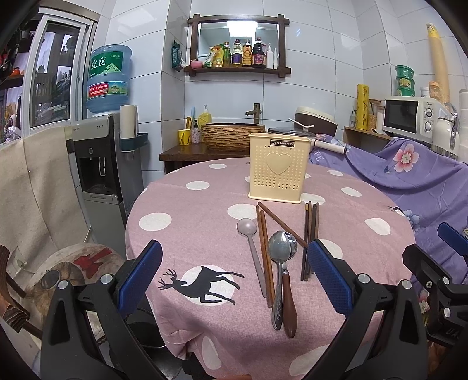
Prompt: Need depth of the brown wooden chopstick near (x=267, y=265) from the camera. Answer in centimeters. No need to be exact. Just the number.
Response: 24

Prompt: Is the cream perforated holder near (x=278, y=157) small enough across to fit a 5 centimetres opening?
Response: no

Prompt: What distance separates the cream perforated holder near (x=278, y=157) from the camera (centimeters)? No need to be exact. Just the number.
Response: 39

